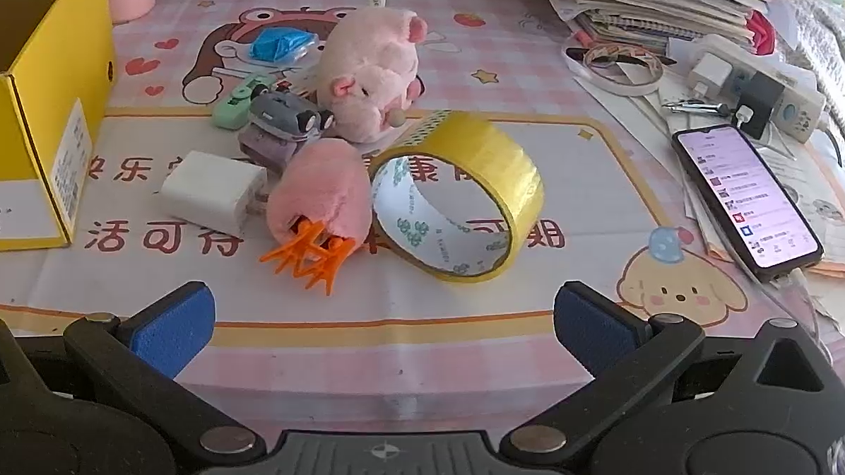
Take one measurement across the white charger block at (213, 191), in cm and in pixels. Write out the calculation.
Actual size ≈ 4.5 cm
Endpoints: (202, 227), (225, 156)
Apparent size = √((225 − 202)² + (227 − 156)²) = 75 px
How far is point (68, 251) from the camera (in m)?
0.273
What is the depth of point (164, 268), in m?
0.275
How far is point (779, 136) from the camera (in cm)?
42.5
